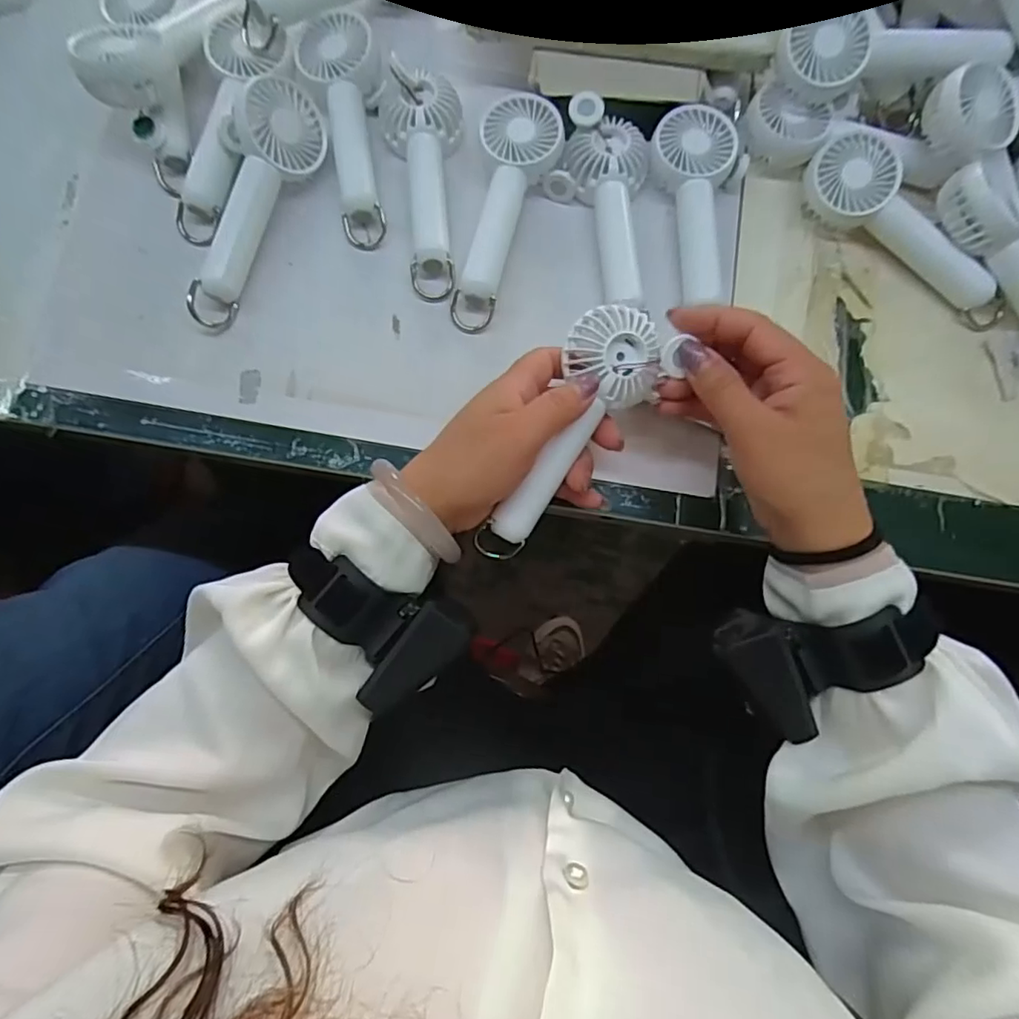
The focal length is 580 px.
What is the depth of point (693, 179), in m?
0.38
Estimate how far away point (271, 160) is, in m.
0.35
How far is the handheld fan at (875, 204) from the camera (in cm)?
39.6
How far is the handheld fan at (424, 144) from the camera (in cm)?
39.0
